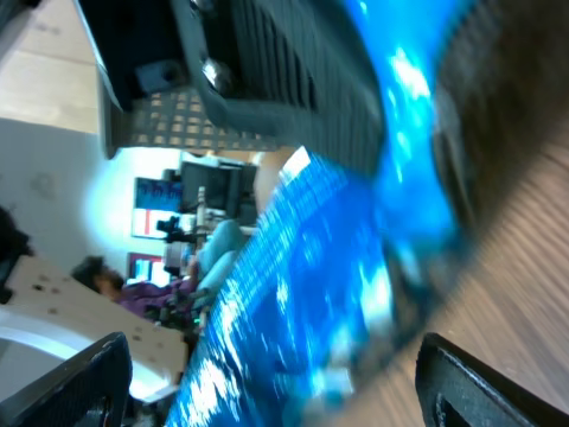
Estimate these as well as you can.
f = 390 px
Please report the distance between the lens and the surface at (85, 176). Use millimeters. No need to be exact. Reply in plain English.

It's about 3495 mm away.

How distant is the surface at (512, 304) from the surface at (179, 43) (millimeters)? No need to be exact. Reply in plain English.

approx 192 mm

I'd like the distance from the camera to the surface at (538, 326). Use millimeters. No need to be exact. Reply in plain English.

Close to 179 mm.

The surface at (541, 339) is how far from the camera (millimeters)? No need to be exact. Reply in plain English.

That's 177 mm.

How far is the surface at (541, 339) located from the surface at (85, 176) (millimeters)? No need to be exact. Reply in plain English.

That's roughly 3875 mm.

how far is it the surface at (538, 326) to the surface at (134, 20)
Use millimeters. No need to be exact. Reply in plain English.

Roughly 207 mm.

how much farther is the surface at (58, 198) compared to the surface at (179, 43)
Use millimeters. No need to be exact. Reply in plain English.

That's about 3413 mm.

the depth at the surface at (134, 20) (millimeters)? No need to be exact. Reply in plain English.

Looks like 118 mm.

